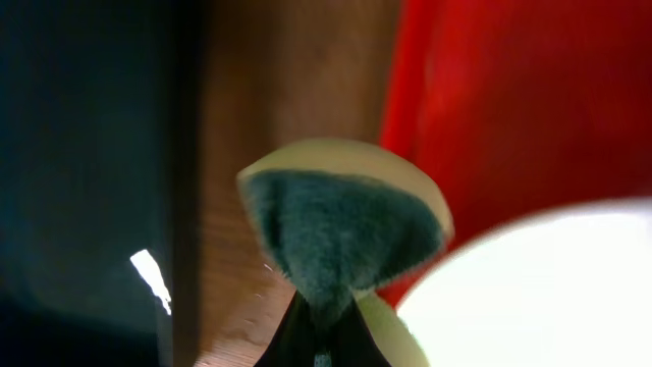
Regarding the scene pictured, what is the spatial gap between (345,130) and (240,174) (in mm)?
61

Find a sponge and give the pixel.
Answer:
(342,224)

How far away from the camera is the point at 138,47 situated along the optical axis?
0.565 feet

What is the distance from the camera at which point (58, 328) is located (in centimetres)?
22.4

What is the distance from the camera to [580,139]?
13.9cm

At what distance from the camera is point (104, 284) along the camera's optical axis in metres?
0.209

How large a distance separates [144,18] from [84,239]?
0.137 meters

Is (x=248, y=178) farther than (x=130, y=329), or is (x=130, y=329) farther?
(x=130, y=329)

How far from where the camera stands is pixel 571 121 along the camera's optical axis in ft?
0.454

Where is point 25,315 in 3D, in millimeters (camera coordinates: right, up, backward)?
(-210, -91, -228)

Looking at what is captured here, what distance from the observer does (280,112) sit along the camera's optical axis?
0.165 m

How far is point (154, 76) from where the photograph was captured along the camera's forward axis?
0.571 ft

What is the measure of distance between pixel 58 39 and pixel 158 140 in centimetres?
7.9

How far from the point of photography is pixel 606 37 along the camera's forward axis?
130mm

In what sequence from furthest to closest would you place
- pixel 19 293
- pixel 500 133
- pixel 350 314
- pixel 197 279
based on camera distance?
1. pixel 19 293
2. pixel 197 279
3. pixel 500 133
4. pixel 350 314

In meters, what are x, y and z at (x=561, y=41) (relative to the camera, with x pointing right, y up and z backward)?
(0.096, 0.058, -0.133)

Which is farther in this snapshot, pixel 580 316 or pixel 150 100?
pixel 150 100

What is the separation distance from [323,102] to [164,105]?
0.285 ft
